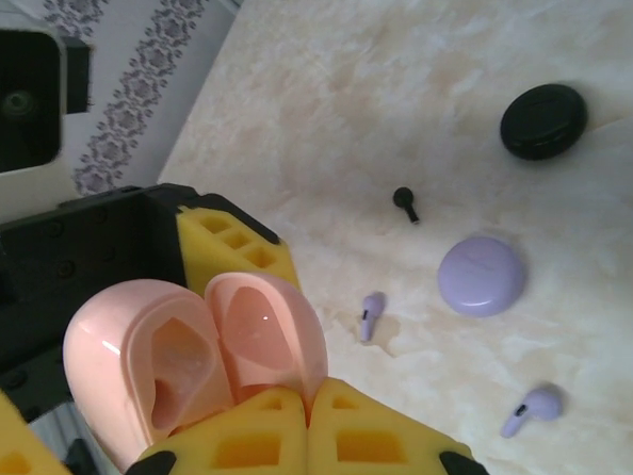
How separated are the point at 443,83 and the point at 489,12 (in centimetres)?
6.7

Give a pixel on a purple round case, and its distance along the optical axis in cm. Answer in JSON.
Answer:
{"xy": [482, 275], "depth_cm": 24.4}

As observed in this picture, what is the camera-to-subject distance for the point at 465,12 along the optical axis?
1.188ft

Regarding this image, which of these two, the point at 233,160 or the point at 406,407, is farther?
the point at 233,160

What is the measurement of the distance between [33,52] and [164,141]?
0.685m

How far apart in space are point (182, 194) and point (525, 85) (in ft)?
0.837

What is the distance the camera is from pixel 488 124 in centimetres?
30.4

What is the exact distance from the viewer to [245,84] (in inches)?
23.60

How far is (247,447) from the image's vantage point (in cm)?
7.0

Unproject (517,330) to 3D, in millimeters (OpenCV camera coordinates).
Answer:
(114, 53, 239)

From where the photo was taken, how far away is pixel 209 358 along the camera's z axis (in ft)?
0.303

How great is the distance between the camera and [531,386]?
0.734 ft

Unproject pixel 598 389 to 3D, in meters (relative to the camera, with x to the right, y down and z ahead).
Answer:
(0.138, 0.074, 0.204)

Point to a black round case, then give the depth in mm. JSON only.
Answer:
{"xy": [542, 120], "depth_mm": 256}

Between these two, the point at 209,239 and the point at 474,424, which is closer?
the point at 209,239

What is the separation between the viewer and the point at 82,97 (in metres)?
0.138

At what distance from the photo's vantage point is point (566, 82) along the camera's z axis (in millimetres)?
277

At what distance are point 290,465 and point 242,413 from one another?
1.8 centimetres

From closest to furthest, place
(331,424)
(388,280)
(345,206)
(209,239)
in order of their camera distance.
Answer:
(331,424), (209,239), (388,280), (345,206)
